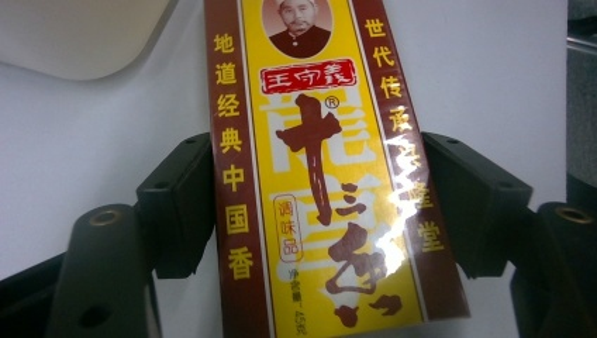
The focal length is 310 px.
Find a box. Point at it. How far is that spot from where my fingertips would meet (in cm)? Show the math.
Where the fingertips would meet: pixel (311, 156), depth ≈ 10.8 cm
Box: pixel (338, 268), depth ≈ 6.9 cm
Forward = object depth − fingertip depth = 6.9 − 10.8 = -3.9 cm
Right of the fingertips ≈ 0.4 cm
Down from the fingertips ≈ 2.7 cm
Distance = √(forward² + right² + down²) = √((-3.9)² + 0.4² + 2.7²) = 4.8 cm
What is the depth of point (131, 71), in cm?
11.8
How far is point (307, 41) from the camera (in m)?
0.09
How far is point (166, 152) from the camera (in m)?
0.11
